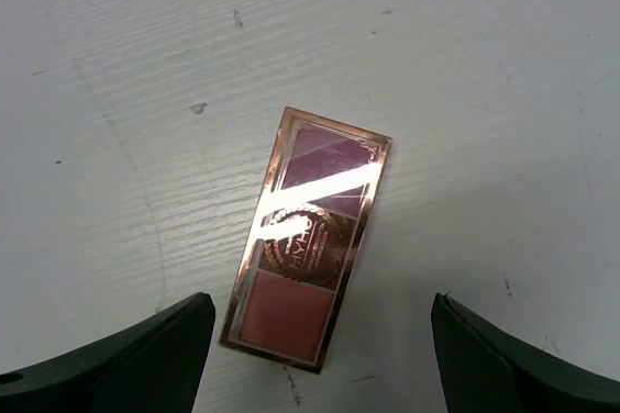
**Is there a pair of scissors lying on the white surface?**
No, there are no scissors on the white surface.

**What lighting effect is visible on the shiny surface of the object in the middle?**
A bright glare

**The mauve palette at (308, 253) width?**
0.046 m

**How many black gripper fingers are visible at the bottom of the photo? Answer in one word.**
Two

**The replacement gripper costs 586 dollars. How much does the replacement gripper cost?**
The replacement gripper costs 586 dollars.

